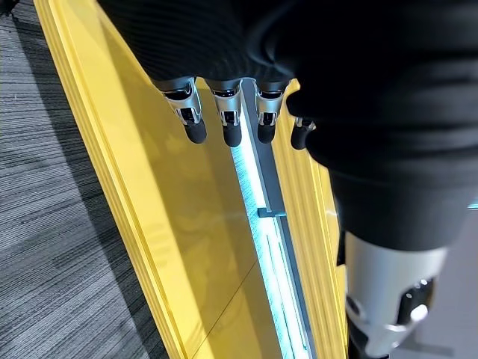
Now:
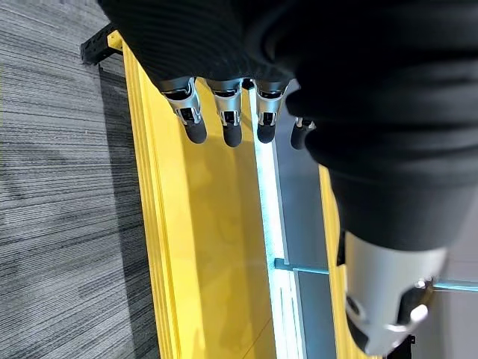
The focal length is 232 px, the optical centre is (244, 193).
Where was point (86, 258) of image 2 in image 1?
[52, 230]
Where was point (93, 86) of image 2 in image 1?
[11, 41]
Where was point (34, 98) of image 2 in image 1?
out of view
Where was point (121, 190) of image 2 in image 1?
[74, 157]
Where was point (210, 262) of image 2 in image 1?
[183, 216]
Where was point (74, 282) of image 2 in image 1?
[45, 255]
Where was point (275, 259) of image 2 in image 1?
[258, 209]
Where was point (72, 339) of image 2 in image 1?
[58, 307]
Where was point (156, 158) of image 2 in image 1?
[97, 113]
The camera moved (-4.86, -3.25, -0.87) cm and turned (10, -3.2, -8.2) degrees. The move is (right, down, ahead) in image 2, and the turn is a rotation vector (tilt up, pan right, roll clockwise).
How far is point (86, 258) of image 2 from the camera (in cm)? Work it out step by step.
Match in image 1: (52, 230)
Lens distortion: small
Corrected for the turn = (52, 230) rotated by (-10, 3.2, 8.2) degrees = (61, 243)
Disparity in x = 61 − 86 = -25 px
Pixels from centre = 61 − 244 = -183 px
Depth = (focal length × move right − pixels from centre × move ahead) / disparity = (232 × (-4.86) − (-183) × (-0.87)) / (-25) = (-1127.52 − 159.21) / (-25) = -1286.73 / (-25) = 51.5 cm
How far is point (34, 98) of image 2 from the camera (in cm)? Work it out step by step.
Match in image 1: out of view, so can't triangulate
Depth by eye ≈ 45.4 cm
